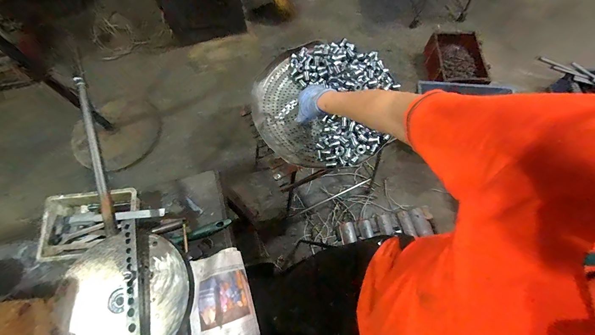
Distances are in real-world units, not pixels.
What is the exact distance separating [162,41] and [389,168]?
5.133 ft

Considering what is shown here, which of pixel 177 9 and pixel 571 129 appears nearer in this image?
pixel 571 129

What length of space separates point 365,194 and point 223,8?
1.323m

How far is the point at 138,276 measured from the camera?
0.381 meters

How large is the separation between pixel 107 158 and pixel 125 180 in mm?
136

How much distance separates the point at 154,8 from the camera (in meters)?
1.526

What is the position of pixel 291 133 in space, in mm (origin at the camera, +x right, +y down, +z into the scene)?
(-16, -89, 695)

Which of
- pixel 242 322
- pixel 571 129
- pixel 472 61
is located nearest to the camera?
pixel 571 129

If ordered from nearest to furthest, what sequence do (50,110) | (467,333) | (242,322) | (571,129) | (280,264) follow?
(571,129) → (467,333) → (242,322) → (280,264) → (50,110)

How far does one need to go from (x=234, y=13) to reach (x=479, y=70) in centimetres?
141.0

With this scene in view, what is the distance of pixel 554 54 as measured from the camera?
192.1 centimetres

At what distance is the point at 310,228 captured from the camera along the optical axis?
1.255 meters

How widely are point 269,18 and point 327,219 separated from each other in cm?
128.5

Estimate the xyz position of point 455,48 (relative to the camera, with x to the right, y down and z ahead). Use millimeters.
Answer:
(929, -699, 1541)

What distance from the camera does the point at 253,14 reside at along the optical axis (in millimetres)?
1597

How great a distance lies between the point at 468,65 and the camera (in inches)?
55.77

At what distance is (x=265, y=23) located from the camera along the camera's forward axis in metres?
1.651

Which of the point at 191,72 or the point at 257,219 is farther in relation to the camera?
the point at 191,72

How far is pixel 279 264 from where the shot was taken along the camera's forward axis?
117.0 cm

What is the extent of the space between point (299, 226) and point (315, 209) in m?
0.113

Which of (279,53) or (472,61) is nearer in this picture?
(472,61)

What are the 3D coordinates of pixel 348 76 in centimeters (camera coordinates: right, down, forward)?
(12.9, -23.1, 66.8)

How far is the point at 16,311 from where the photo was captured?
40.0cm
